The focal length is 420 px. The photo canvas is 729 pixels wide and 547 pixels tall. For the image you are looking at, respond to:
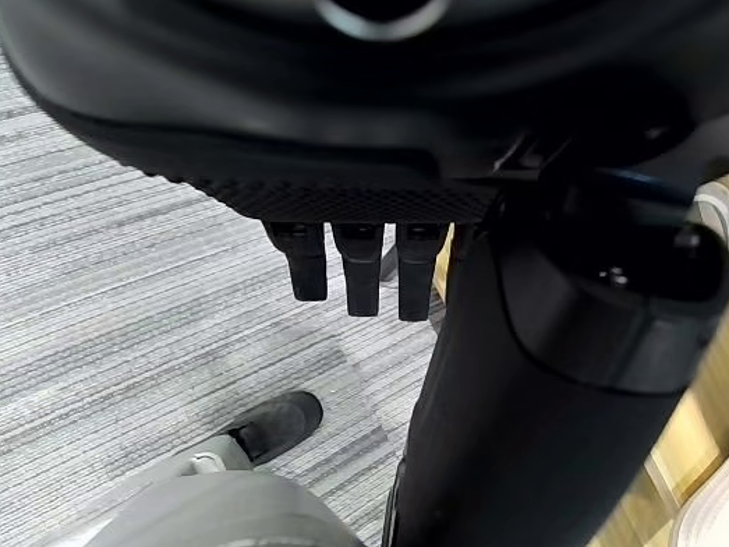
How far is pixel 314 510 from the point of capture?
0.110 metres

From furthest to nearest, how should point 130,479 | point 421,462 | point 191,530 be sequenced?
point 130,479, point 191,530, point 421,462

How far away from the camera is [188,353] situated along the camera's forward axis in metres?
0.530

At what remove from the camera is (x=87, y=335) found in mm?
518

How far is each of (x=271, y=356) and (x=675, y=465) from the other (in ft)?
1.438

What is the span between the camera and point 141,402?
20.13 inches

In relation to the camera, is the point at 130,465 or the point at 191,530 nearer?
the point at 191,530

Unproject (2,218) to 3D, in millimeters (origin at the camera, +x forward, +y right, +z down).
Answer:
(527, -414, -61)

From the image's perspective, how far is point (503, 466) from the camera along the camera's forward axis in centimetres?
5.5

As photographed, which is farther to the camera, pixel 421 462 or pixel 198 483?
pixel 198 483

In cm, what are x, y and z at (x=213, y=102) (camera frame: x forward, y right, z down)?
(5.4, -1.8, -2.0)

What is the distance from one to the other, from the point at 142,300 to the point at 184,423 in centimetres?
15.6

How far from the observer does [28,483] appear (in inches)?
18.93

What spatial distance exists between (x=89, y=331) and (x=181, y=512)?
0.500 metres

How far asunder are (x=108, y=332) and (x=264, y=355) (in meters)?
0.177

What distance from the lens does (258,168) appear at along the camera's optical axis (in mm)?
63

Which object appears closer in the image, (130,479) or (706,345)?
(706,345)

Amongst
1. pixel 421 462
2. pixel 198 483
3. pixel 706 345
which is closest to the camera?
pixel 706 345

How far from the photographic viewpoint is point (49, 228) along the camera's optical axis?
0.535m

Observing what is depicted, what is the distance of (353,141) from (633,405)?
0.047 meters

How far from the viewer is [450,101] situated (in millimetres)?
50

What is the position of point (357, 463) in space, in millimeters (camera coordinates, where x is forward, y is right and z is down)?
(537, -9, 248)

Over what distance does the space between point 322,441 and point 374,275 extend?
43.9cm
